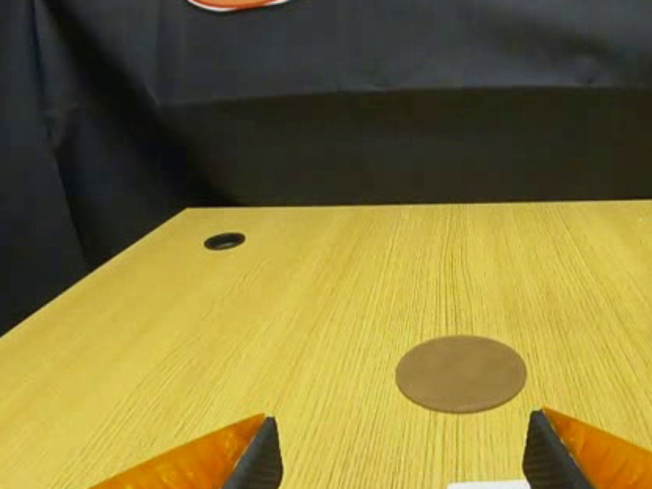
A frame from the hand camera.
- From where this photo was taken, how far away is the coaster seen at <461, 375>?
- Approx. 33.4 cm.
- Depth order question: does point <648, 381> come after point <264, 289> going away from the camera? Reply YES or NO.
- NO.
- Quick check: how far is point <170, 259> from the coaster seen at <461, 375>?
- Approx. 40.3 cm.
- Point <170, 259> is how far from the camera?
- Approx. 60.4 cm.
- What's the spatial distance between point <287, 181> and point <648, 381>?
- Approx. 56.0 cm.
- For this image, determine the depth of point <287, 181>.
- Approx. 72.1 cm.
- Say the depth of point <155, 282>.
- Approx. 53.5 cm.
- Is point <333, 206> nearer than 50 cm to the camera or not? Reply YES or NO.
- NO.
